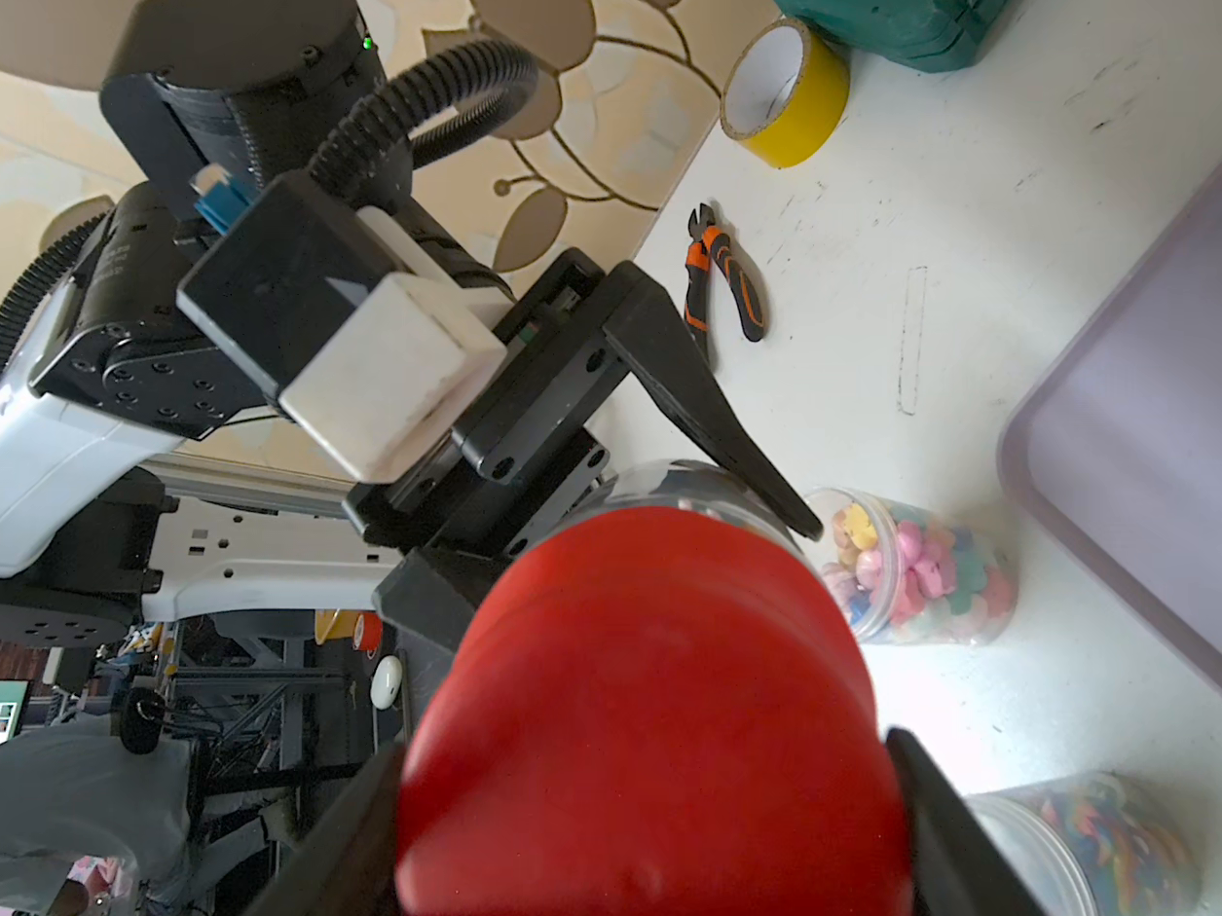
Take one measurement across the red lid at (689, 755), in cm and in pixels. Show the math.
Physical size ≈ 6.0 cm
Edge pixels: (408, 755), (886, 755)
Size in the image = 886 - 408 = 478 px
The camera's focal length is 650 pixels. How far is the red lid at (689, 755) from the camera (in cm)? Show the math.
Depth = focal length × physical size / size in the image = 650 × 6.0 / 478 = 8.2 cm
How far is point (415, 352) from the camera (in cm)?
12.0
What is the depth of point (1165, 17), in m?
0.328
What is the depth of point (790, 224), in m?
0.504
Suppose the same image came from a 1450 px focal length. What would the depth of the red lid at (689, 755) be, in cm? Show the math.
Depth = focal length × physical size / size in the image = 1450 × 6.0 / 478 = 18.2 cm
